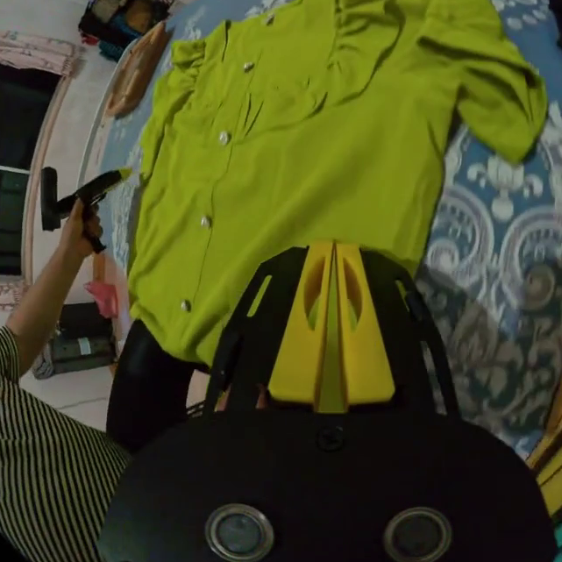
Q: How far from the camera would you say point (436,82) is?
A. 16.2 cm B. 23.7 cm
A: A.
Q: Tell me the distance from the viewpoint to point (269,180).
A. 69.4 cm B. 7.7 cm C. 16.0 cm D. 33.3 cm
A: D.
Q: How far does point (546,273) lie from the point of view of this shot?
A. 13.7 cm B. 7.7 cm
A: A.
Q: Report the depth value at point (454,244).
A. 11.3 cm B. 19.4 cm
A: B.
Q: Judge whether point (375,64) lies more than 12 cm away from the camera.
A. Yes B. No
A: A.
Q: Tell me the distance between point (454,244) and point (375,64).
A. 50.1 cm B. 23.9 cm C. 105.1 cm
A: B.
